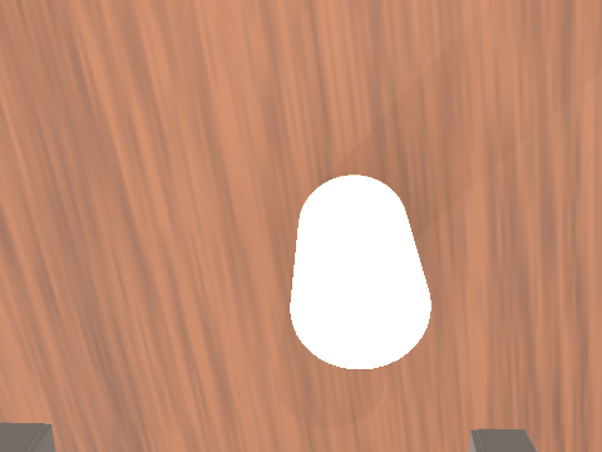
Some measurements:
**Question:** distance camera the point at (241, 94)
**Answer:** approx. 205 mm

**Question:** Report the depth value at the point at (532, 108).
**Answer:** approx. 203 mm

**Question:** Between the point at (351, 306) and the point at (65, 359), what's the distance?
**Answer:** approx. 116 mm

